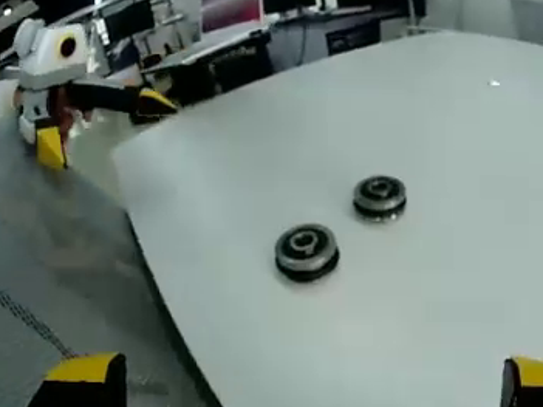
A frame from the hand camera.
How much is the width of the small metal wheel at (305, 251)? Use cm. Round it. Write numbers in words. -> five centimetres
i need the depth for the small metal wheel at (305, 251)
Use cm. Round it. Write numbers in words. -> twenty-three centimetres
